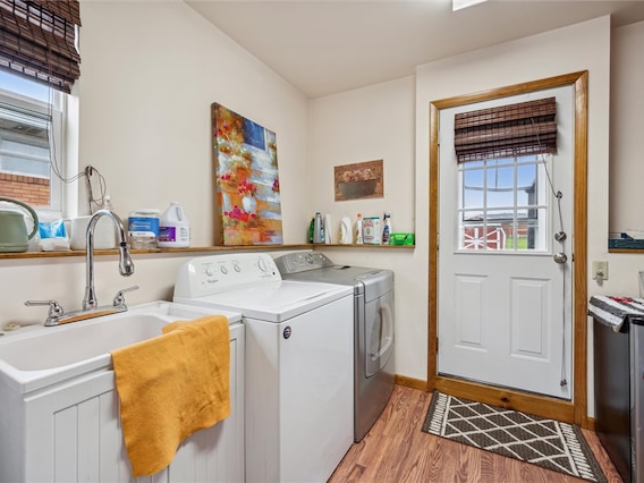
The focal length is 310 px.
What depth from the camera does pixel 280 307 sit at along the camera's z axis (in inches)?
49.3

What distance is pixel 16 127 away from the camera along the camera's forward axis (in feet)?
4.18

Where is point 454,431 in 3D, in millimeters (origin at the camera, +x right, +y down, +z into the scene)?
(796, 1143, 1839)

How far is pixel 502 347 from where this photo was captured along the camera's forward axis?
2.12m

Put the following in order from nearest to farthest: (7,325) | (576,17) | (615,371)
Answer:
(7,325)
(615,371)
(576,17)

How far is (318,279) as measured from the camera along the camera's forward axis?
1949mm

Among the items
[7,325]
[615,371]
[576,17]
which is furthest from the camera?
[576,17]

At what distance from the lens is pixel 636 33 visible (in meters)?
1.87

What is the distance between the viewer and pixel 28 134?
1.30 metres

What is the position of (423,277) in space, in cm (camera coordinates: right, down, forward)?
(78, 27, 234)

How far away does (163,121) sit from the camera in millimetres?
1672

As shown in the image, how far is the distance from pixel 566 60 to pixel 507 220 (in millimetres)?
1045

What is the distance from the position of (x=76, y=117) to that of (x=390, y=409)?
2.39 m

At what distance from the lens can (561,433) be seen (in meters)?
1.80

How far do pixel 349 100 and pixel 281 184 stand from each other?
100 cm

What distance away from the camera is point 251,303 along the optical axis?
4.45 feet

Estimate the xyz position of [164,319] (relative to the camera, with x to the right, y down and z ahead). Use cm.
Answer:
(-64, 32, 128)

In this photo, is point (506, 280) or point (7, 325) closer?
point (7, 325)

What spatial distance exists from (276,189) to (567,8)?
2.12 metres

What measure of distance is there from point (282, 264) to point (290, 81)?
1.59 metres

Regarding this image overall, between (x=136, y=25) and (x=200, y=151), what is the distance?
2.12 ft

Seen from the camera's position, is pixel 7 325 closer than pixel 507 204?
Yes

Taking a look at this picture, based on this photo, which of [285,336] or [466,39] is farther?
[466,39]
